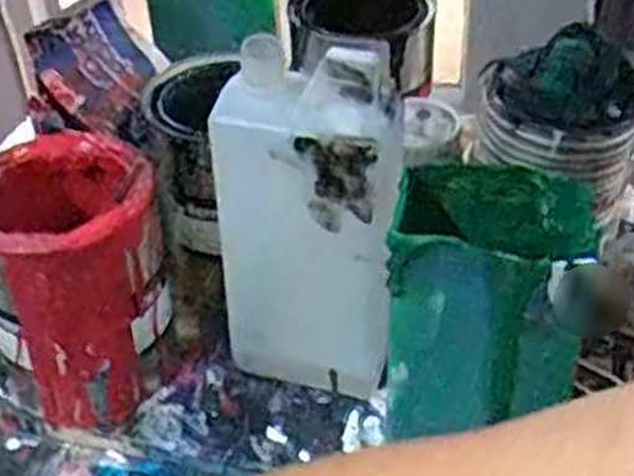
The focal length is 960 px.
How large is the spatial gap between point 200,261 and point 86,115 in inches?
4.86

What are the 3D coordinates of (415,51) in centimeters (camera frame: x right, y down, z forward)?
(7.4, -14.1, 71.7)

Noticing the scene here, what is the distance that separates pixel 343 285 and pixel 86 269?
0.467 ft

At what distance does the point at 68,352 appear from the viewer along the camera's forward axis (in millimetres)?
550

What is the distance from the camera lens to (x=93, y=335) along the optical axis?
0.549m

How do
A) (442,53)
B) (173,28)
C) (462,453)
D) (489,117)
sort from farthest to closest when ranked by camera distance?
(442,53)
(173,28)
(489,117)
(462,453)

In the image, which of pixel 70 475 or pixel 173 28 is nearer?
pixel 70 475

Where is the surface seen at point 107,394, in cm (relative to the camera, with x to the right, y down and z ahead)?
(-12.6, 9.4, 58.2)

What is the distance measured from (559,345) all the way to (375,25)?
332 millimetres

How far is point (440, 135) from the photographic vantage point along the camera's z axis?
25.92 inches

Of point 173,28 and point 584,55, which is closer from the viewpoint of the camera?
point 584,55

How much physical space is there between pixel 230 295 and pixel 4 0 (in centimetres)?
175.3

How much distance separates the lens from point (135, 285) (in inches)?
21.39

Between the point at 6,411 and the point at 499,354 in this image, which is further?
the point at 6,411

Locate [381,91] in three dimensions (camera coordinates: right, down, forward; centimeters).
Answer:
(3.4, -7.6, 49.6)

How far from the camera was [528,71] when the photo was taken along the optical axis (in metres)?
0.617

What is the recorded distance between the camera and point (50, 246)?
0.501m

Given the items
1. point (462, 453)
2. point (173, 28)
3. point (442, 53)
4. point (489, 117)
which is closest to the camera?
point (462, 453)

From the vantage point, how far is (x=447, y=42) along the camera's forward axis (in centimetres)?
228.5

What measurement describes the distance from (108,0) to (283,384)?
0.932 feet

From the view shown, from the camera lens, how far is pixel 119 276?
531 millimetres

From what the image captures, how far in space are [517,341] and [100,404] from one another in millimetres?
265

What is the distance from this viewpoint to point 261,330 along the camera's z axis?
23.37 inches
